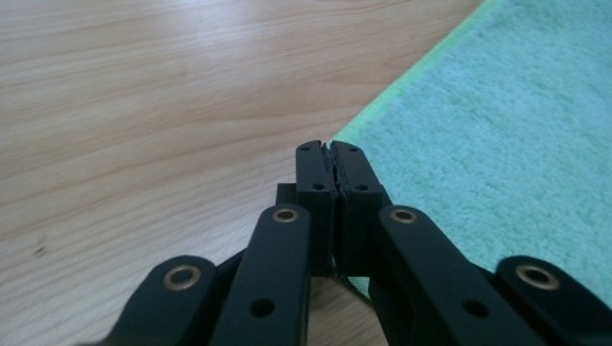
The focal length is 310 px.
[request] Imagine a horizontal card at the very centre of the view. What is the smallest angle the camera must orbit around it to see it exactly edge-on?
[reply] 61 deg
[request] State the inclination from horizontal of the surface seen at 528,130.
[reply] 2 deg
